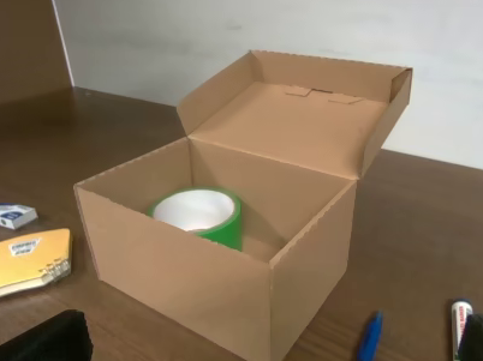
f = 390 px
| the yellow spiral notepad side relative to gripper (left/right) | left |
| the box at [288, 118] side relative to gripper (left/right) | right |
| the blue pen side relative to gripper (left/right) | right |
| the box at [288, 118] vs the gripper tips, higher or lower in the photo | higher |
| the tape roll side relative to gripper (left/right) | left |
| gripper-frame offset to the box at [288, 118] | 1.1 cm right, then 3.5 cm down, then 34.0 cm forward |
